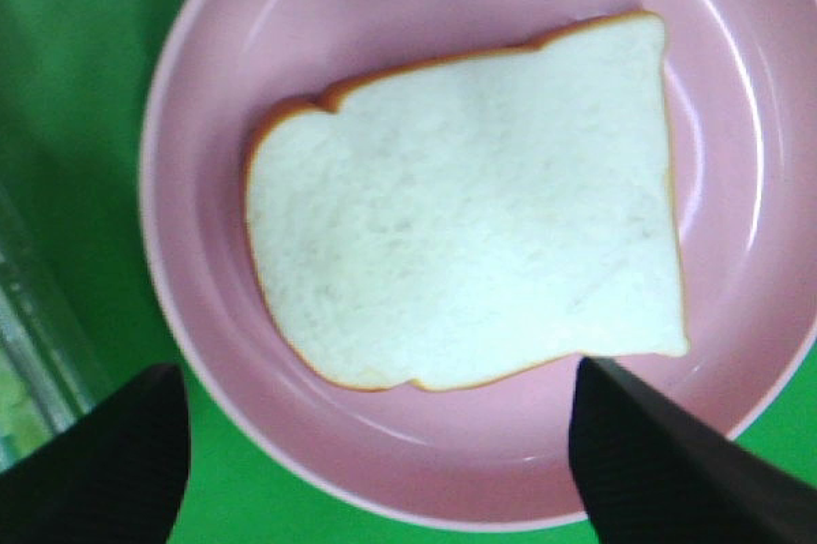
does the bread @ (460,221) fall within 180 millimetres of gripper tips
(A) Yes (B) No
A
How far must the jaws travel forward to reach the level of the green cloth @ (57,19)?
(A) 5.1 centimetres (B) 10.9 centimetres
B
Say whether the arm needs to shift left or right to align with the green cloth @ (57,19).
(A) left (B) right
A
